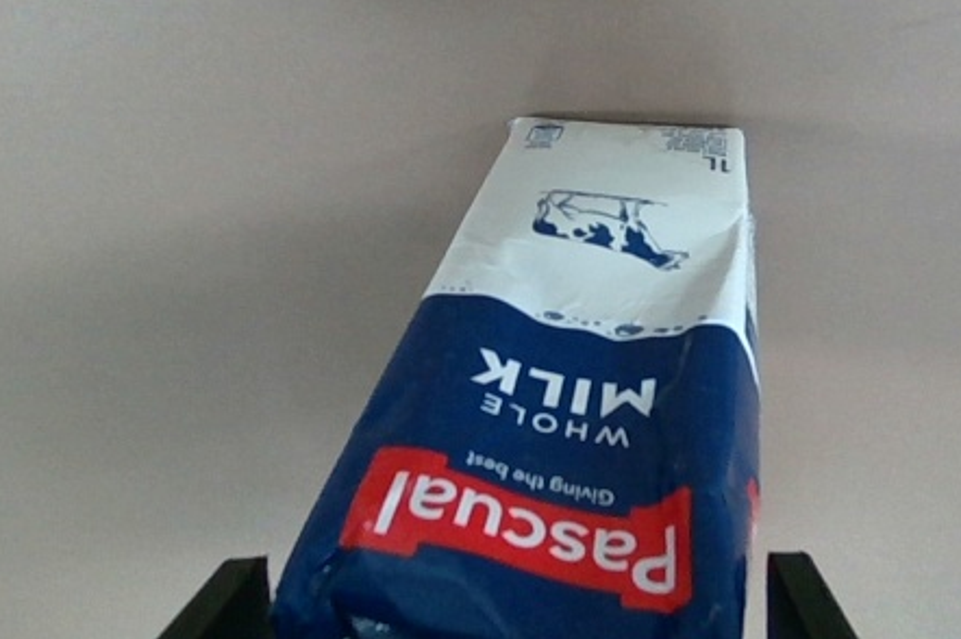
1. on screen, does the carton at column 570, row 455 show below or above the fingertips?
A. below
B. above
B.
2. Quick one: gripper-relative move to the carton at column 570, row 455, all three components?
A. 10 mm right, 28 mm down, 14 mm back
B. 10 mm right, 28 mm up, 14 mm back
B.
